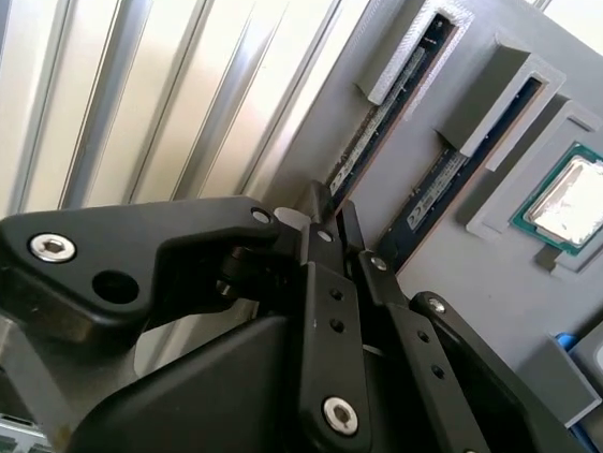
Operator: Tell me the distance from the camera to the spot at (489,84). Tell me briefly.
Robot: Approximately 13.9 cm.
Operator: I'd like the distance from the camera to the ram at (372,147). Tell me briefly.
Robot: Roughly 14.5 cm.
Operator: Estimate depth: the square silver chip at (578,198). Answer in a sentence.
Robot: It's roughly 15.9 cm from the lens.
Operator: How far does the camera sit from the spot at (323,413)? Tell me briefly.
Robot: Around 6.2 cm.
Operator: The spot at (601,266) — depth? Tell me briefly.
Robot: 19.0 cm, roughly.
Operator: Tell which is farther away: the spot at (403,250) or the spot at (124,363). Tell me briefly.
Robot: Looks like the spot at (403,250).
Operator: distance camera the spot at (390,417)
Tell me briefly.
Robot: 7.5 cm from the camera.
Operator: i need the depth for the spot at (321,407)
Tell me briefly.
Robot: About 6.2 cm from the camera.
